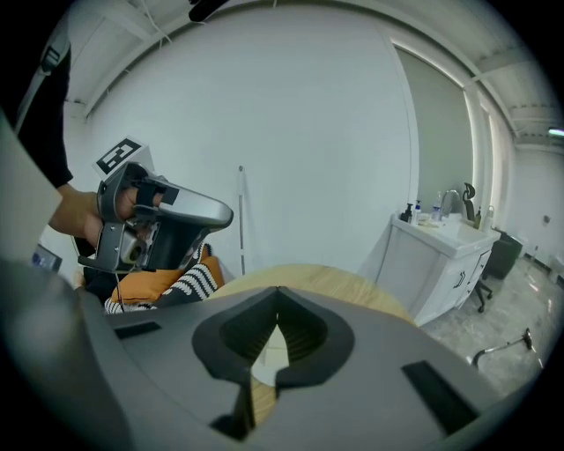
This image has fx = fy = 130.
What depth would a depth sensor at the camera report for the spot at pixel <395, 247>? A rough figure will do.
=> Roughly 30 in
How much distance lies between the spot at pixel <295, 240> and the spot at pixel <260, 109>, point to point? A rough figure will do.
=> Roughly 32 in
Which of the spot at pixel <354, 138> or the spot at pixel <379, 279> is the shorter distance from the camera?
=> The spot at pixel <354, 138>
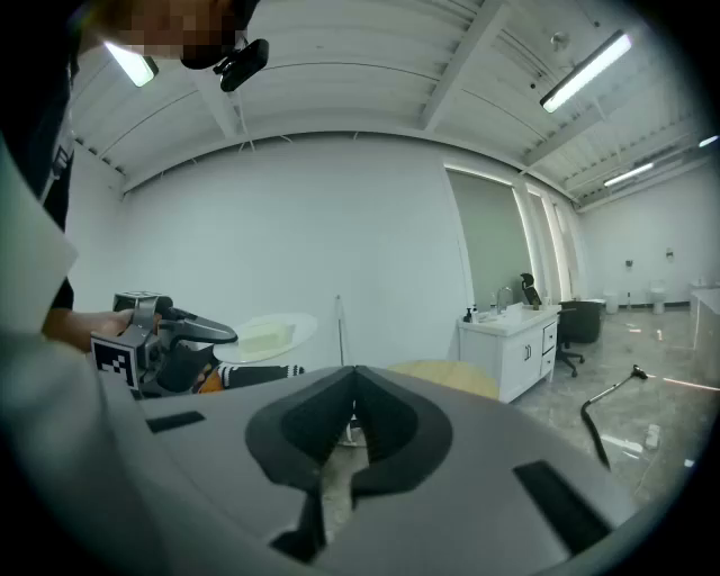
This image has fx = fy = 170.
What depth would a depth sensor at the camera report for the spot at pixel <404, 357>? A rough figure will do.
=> Roughly 49 in
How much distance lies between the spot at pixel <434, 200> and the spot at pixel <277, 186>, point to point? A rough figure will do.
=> Roughly 56 in
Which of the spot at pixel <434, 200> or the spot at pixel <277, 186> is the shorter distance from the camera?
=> The spot at pixel <277, 186>
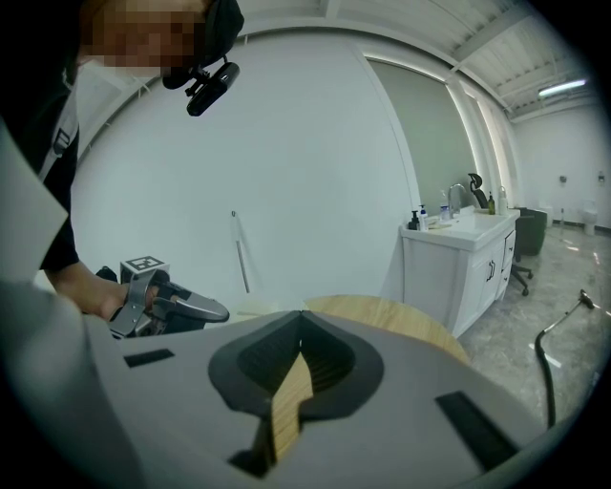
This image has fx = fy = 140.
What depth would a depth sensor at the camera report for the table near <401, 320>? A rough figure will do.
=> Roughly 12 in
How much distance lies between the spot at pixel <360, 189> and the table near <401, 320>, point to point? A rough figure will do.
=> Roughly 28 in
